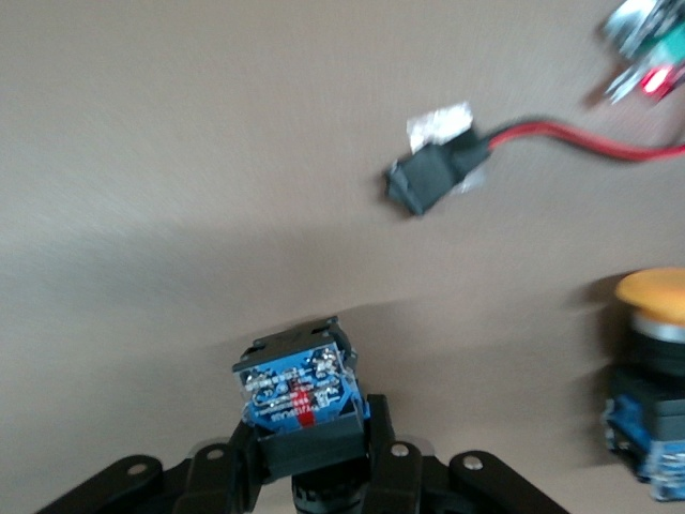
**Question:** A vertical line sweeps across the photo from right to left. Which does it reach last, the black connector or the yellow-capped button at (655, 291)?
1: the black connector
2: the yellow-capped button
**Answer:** 1

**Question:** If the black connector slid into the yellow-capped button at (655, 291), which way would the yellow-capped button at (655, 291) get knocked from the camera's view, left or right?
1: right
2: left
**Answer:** 1

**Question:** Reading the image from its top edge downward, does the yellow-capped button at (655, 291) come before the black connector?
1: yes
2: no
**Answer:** 2

